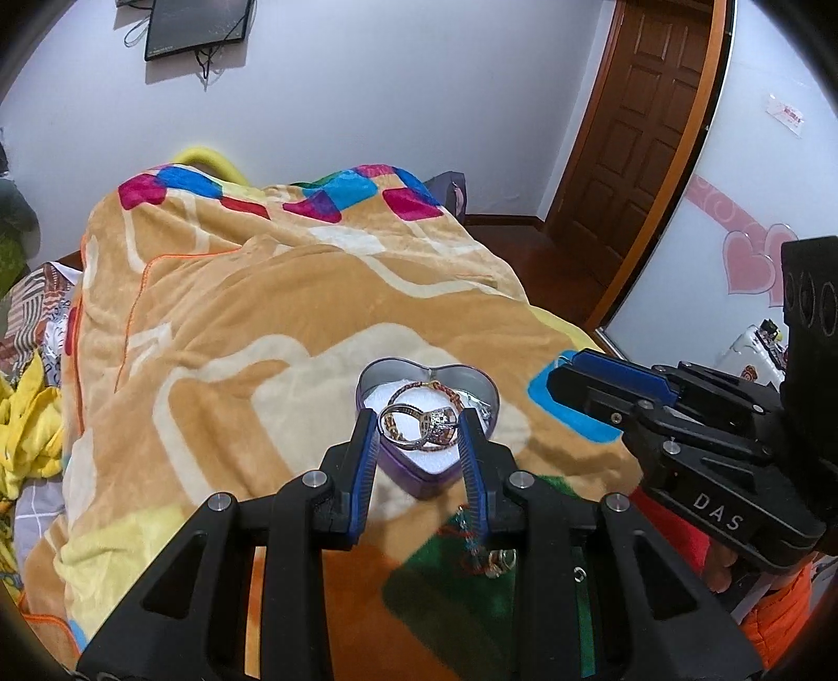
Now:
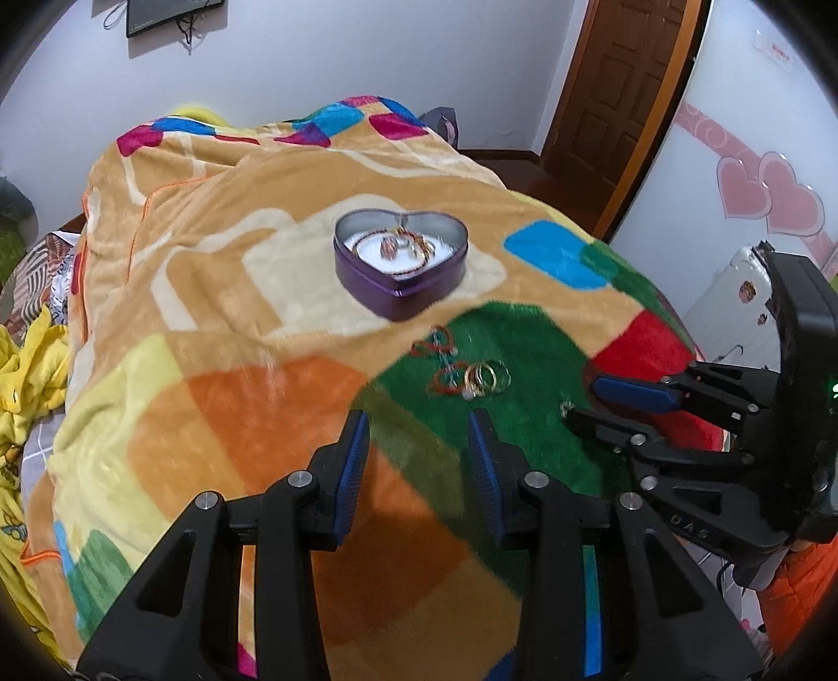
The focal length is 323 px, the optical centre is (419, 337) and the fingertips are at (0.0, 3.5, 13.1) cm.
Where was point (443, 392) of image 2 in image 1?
[468, 573]
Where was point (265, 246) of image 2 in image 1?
[277, 383]
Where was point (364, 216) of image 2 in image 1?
[388, 365]
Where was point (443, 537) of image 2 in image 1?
out of view
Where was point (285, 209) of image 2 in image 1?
[299, 338]
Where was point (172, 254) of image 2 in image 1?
[174, 378]
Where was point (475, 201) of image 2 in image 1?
[498, 331]
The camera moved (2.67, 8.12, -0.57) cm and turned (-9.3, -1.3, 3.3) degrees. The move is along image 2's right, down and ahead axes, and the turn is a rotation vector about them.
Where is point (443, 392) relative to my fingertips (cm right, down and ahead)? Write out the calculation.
Same point in image 1: (468, 573)
Lens distortion: too large to triangulate
Depth by eye ≈ 17.8 cm
Right of the camera = (x - centre x) × depth / focal length = (443 - 419) × 17.8 / 323 = 1.3 cm
Down from the camera = (y - centre y) × depth / focal length = (392 - 337) × 17.8 / 323 = 3.0 cm
Offset = (right, down, depth) - fingertips = (1.3, 3.0, 17.8) - (0.0, 3.5, 13.1) = (1.3, -0.5, 4.7) cm
Would the fingertips close on that exact spot? no
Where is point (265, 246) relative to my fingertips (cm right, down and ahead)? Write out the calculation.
Same point in image 1: (277, 383)
Lens distortion: too large to triangulate
Depth by eye ≈ 24.3 cm
Right of the camera ≈ -13.1 cm
Down from the camera ≈ -7.7 cm
Offset = (right, down, depth) - fingertips = (-13.1, -7.7, 24.3) - (0.0, 3.5, 13.1) = (-13.1, -11.2, 11.2) cm
Would the fingertips close on that exact spot? no
